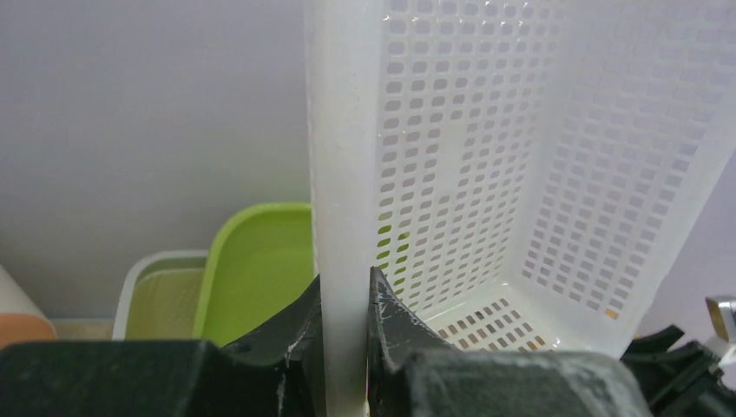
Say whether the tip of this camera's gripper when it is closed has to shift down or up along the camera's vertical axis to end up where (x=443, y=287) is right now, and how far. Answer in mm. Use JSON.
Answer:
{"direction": "down", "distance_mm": 39}

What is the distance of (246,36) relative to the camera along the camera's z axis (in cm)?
32.8

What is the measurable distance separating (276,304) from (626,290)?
383mm

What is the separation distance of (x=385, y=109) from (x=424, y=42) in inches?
1.62

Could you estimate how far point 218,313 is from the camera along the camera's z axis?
37.1 centimetres

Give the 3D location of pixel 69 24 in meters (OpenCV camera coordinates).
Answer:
(-0.227, -0.141, 0.277)

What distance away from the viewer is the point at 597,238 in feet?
0.945

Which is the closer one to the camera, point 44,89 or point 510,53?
point 510,53

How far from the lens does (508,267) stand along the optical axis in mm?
349

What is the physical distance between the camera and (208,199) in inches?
17.01

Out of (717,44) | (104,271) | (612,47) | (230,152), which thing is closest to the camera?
(717,44)

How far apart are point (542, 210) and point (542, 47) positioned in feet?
0.433

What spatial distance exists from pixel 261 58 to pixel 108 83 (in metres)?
0.130

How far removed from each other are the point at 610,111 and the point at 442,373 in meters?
0.290

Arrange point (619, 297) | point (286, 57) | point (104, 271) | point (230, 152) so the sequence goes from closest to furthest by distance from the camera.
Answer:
point (619, 297) < point (286, 57) < point (230, 152) < point (104, 271)

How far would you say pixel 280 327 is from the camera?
85 millimetres

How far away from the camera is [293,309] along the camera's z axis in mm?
97

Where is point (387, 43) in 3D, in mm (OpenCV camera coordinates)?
(7, -86, 189)

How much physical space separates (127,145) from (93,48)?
92 millimetres

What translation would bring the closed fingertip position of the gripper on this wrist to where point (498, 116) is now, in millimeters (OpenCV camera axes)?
(94, -90, 110)

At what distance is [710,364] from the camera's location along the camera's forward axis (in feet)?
1.174

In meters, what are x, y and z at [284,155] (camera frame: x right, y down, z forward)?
(-0.102, -0.066, 0.429)

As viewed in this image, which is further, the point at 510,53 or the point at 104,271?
the point at 104,271

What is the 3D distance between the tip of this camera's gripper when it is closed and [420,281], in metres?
0.155

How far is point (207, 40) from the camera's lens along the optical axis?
1.046 feet

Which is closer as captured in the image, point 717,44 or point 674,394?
point 717,44

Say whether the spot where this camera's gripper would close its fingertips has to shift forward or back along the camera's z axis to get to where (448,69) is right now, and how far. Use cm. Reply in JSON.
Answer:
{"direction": "forward", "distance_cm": 7.1}
